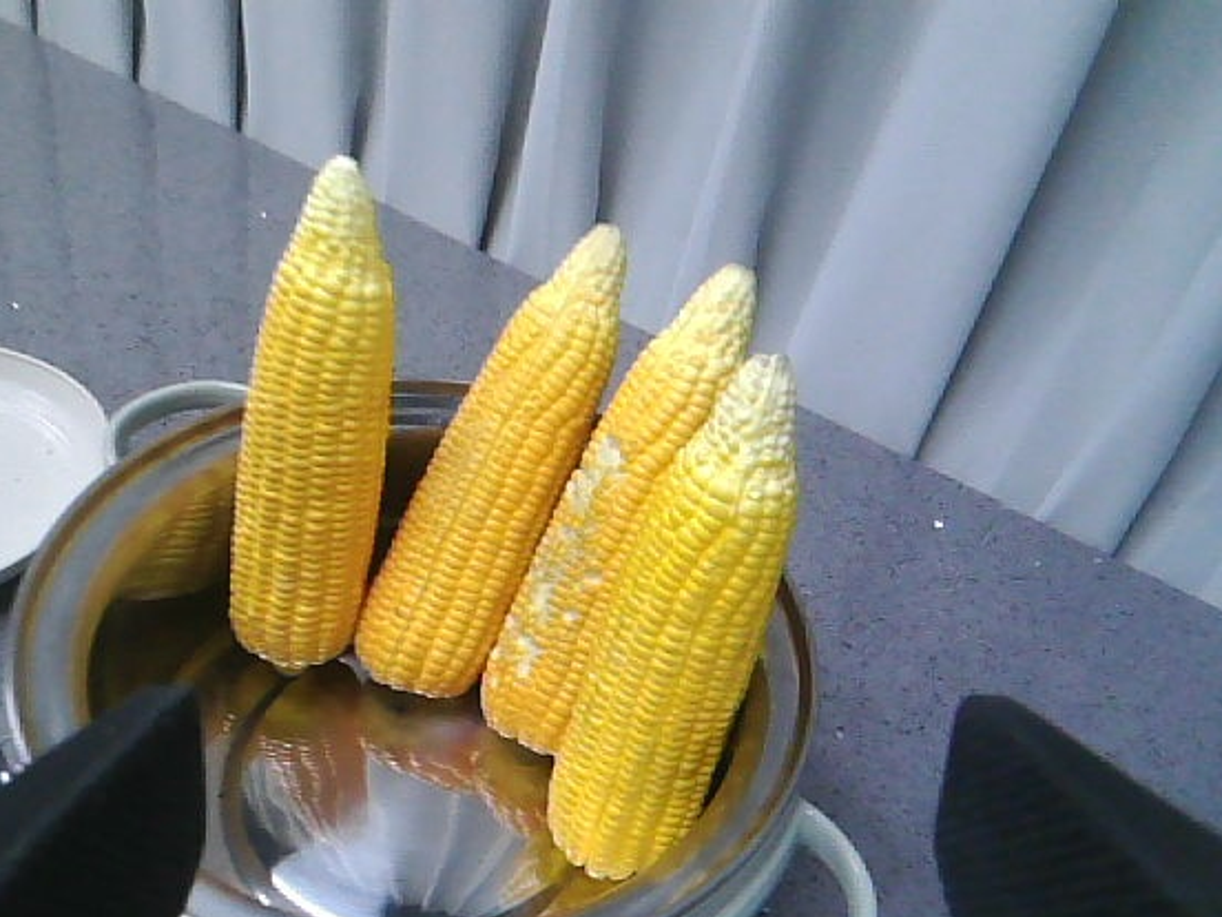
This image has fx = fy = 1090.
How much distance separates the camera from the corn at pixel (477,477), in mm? 386 mm.
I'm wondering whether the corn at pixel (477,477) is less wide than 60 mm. Yep.
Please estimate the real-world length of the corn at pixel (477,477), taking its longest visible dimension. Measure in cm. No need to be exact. 18 cm.
